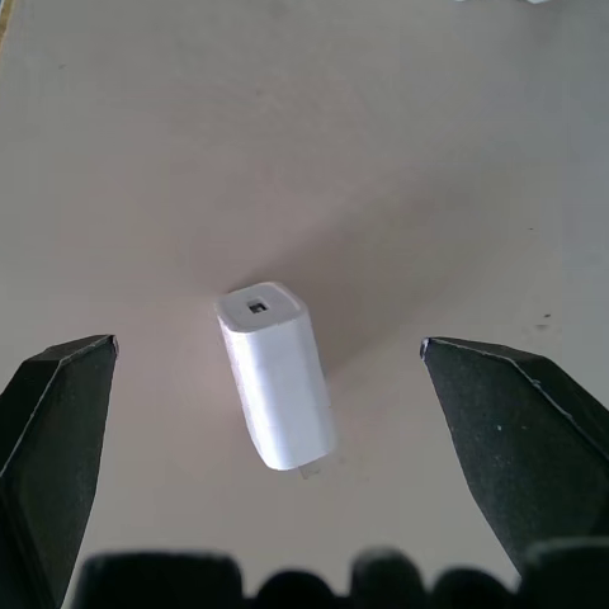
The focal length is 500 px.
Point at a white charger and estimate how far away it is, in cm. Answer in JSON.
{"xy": [274, 373], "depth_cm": 14.4}
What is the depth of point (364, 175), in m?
0.172
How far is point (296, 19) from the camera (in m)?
0.153
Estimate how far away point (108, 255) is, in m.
0.160
